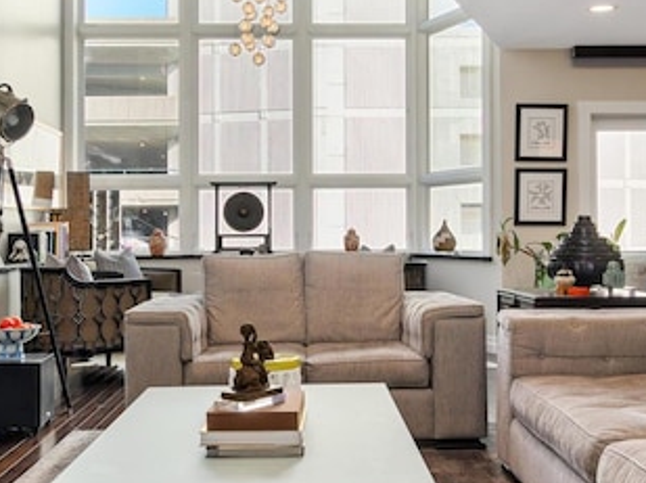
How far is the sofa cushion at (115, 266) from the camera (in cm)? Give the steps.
Edges: (93, 270), (141, 270)
Actual size ≈ 35.0 cm
Apparent size = 141 - 93 = 48 px
Focal length ≈ 910 px
Depth = focal length · actual size / apparent size = 910 · 35.0 / 48 = 663.5 cm
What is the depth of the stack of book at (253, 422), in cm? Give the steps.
Edges: (203, 424), (305, 422)
Actual size ≈ 26.6 cm
Apparent size = √((305 - 203)² + (424 - 422)²) = 102 px
Depth = focal length · actual size / apparent size = 910 · 26.6 / 102 = 237.3 cm
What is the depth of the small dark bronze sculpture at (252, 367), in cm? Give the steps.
Edges: (252, 324), (233, 401)
Actual size ≈ 22.6 cm
Apparent size = √((252 - 233)² + (401 - 324)²) = 79 px
Depth = focal length · actual size / apparent size = 910 · 22.6 / 79 = 260.3 cm
